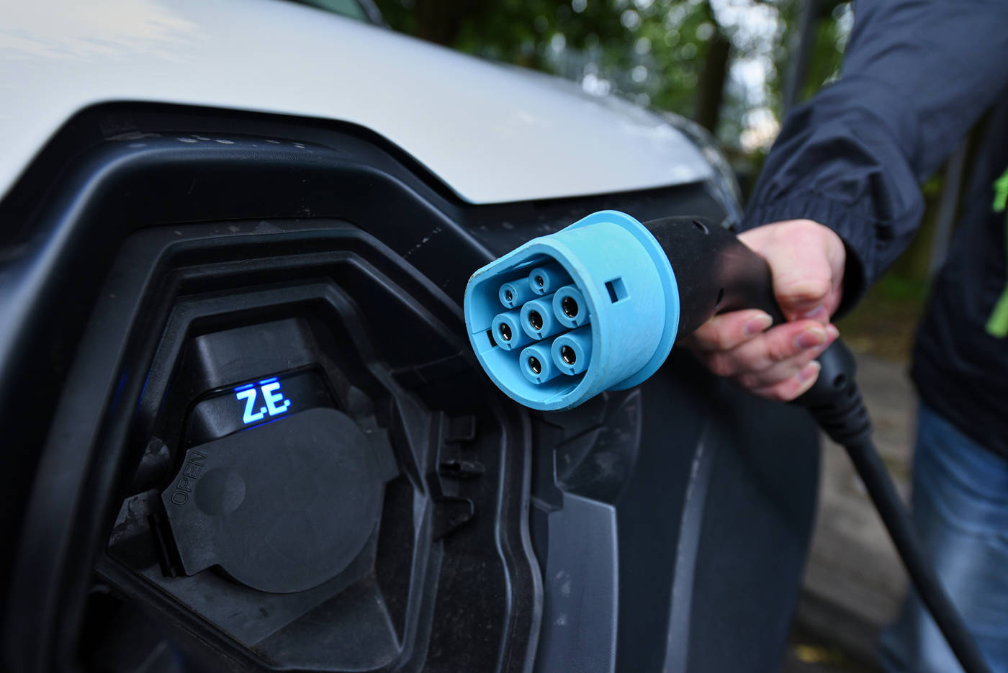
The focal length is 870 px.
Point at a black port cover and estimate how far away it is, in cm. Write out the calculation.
Pixel: (280, 501)
Edge pixels: (173, 533), (395, 466)
Apparent span = sqrt((395 - 173)**2 + (533 - 466)**2) = 232 px
True span ~ 10.2 cm
Distance = focal length * true span / apparent span = 870 * 10.2 / 232 = 38.2 cm
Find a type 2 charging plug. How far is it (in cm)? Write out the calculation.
Pixel: (601, 304)
Edge pixels: (474, 347), (752, 253)
Apparent span = sqrt((752 - 474)**2 + (347 - 253)**2) = 293 px
True span ~ 12.2 cm
Distance = focal length * true span / apparent span = 870 * 12.2 / 293 = 36.2 cm
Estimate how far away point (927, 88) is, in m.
0.556
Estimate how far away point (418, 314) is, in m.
0.425
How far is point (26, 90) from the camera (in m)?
0.318
